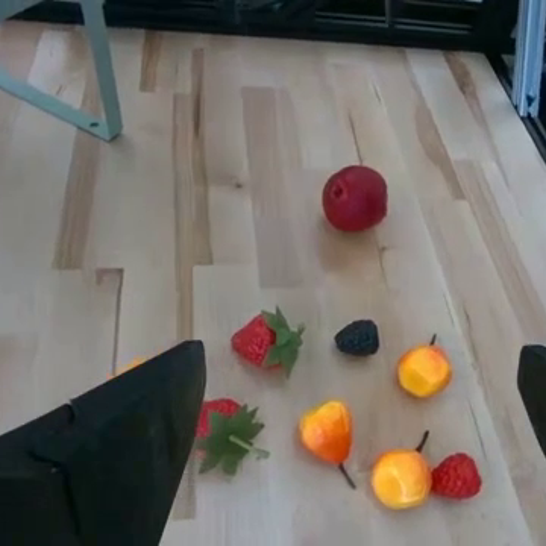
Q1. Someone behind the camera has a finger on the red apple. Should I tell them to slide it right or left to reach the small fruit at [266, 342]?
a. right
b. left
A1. b

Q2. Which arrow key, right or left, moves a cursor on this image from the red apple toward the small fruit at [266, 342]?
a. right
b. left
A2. b

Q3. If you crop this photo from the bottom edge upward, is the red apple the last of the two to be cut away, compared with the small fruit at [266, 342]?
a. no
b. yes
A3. b

